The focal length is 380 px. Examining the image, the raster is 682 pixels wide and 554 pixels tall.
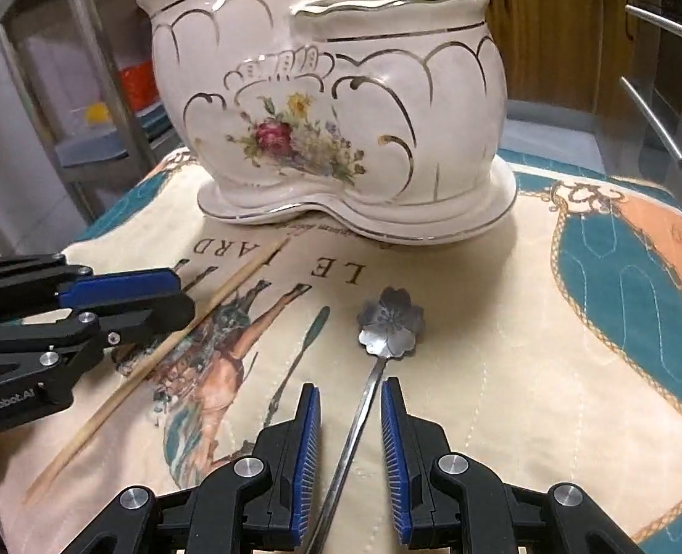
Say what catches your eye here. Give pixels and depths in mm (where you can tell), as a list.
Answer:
- oven [679,79]
- printed quilted cloth [568,356]: 125 mm
- flower-shaped bowl [389,322]: 151 mm

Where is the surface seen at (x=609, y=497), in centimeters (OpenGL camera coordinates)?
(8.7, -7.0, -8.4)

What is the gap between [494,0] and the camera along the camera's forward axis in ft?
3.484

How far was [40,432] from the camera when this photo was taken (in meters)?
0.140

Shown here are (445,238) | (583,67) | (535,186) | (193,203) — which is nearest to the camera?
(445,238)

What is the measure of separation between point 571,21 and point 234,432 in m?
1.590

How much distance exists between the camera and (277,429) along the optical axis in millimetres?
95

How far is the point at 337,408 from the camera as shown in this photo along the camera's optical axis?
0.131 meters

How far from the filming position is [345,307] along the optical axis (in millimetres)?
166

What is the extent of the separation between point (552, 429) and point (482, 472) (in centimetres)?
5.5

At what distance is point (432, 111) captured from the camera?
0.397ft

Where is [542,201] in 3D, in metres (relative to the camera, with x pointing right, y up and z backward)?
(0.115, 0.045, -0.193)

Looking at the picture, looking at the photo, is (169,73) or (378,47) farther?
(169,73)

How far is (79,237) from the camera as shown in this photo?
0.892ft

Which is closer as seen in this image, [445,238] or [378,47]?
[378,47]

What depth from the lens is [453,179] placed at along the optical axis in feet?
0.476

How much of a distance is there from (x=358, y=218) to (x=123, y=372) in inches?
5.35

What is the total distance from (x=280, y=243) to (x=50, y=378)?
5.42 inches
